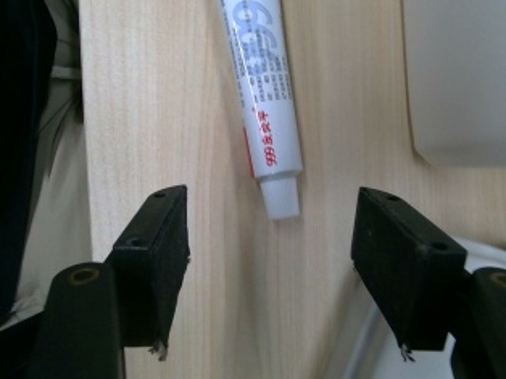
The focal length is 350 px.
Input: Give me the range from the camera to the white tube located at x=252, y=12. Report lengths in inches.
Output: 5.6
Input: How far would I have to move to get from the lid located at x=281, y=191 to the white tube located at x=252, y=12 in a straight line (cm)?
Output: 7.4
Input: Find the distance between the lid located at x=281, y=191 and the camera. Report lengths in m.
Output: 0.142
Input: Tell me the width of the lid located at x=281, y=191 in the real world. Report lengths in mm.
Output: 13
